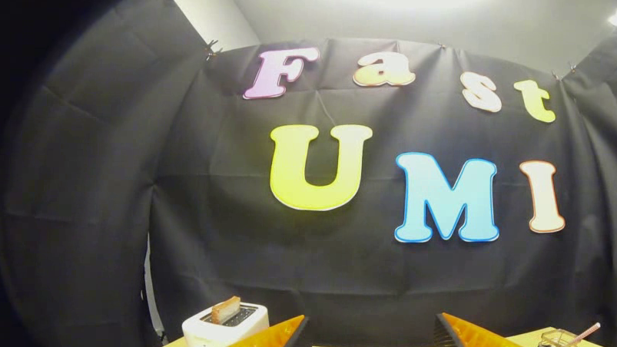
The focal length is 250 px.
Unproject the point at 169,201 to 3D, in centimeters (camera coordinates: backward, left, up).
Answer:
(-81.9, 51.7, -8.4)

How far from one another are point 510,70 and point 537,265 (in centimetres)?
98.5

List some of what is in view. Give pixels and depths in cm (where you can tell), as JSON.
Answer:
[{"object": "wire basket", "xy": [558, 342]}, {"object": "toaster", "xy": [226, 326], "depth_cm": 35.0}]

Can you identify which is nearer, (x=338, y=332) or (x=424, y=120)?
(x=338, y=332)

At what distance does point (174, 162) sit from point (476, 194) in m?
1.05

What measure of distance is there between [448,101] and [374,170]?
41.4 centimetres

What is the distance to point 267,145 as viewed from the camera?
32.07 inches

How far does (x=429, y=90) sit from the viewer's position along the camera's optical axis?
0.80 m

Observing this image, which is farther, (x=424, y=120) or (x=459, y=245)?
(x=424, y=120)

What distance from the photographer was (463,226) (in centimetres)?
59.5

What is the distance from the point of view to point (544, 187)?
57.8cm

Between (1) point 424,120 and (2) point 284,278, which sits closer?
(2) point 284,278

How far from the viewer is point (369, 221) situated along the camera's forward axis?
659 mm

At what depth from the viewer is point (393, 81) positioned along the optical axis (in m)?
0.84

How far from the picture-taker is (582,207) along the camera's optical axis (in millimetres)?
499

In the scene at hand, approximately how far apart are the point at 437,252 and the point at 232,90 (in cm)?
100.2

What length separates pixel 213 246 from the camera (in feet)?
2.40

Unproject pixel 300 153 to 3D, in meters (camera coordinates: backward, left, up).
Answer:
(-0.777, 0.025, 0.069)
